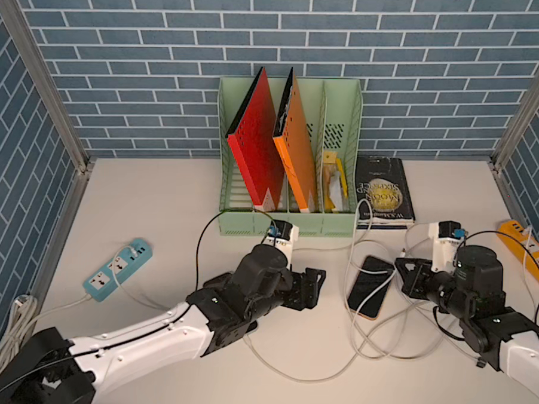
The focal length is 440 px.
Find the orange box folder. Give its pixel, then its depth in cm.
(291, 137), 91.1 cm
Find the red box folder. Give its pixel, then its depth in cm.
(254, 141), 86.0 cm
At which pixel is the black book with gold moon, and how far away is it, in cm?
(380, 181), 115.2 cm
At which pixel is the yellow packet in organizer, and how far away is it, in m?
(334, 184), 1.119 m
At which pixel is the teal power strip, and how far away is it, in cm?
(101, 282), 95.5 cm
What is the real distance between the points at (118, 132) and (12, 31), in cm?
34.2
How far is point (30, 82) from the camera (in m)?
1.035
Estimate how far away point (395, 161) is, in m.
1.204
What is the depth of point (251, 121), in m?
0.888
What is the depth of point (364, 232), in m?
1.071
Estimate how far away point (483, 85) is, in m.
1.089
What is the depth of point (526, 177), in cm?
116.2
